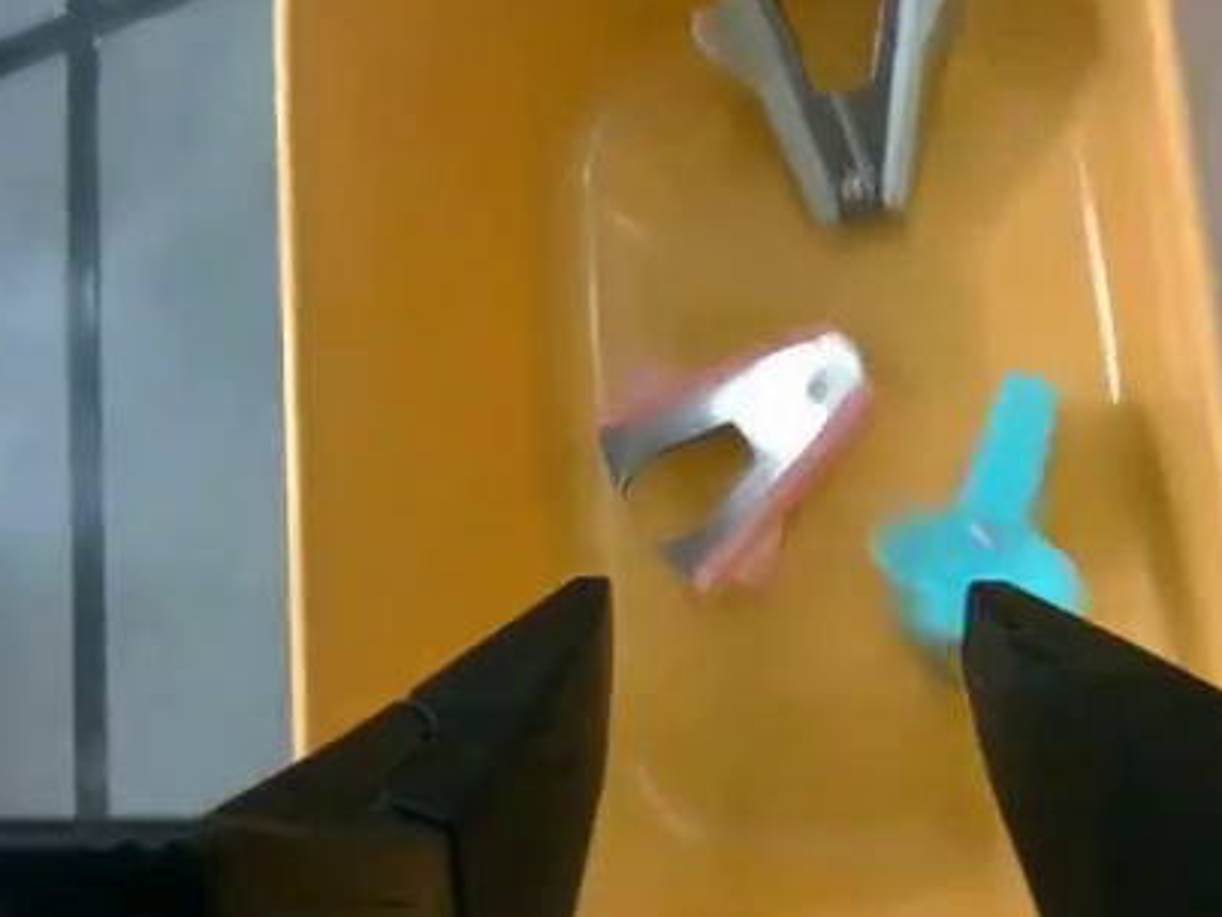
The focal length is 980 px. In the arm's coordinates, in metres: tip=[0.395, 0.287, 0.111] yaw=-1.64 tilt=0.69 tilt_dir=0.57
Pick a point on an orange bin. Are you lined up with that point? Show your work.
Orange bin: at (547, 233)
Spot straight below the gripper: (921, 648)
Gap right in the picture ≈ -0.085 m
Gap up in the picture ≈ 0.092 m
Picture right, in the arm's axes = (cos(yaw), sin(yaw)) = (cos(-1.64), sin(-1.64)) = (-0.069, -0.998)
Picture up, in the arm's axes = (-sin(yaw), cos(yaw)) = (0.998, -0.069)
Move = gap right × picture right + gap up × picture up = -0.085 × (-0.069, -0.998) + 0.092 × (0.998, -0.069) = (0.098, 0.078) m
New position = tip + move = (0.395, 0.287) + (0.098, 0.078) = (0.493, 0.365) m
Length of the move = √(0.098² + 0.078²) = 0.125 m
Lined up (within 0.02 m)? 0.125 ≥ 0.02, so no
